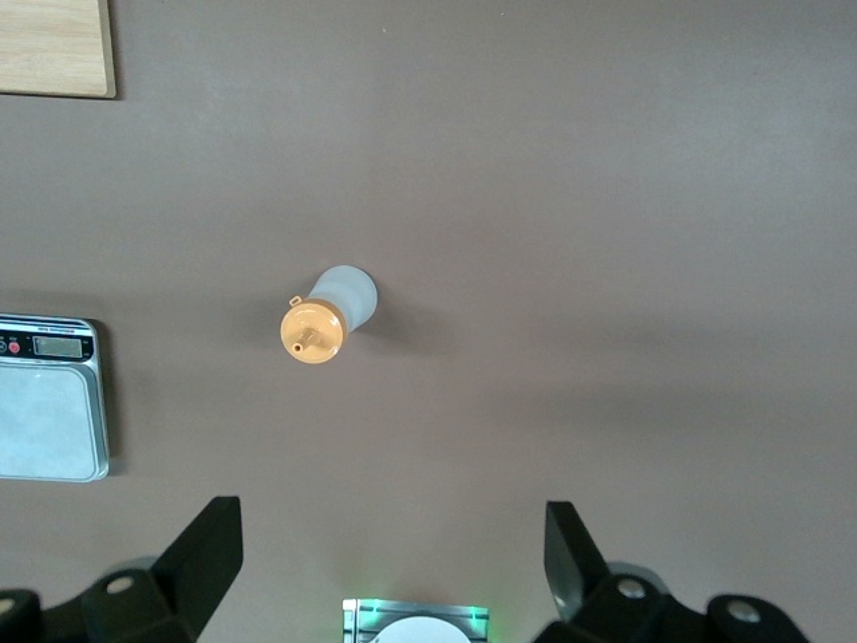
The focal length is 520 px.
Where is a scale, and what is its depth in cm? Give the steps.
Location: (51, 398)
Edges: (54, 318), (54, 480)
Apparent size = 480 - 318 = 162 px
Actual size ≈ 19.7 cm
Depth = focal length · actual size / apparent size = 520 · 19.7 / 162 = 63.2 cm
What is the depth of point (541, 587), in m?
0.680
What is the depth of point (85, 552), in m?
0.683
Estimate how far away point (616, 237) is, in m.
0.561
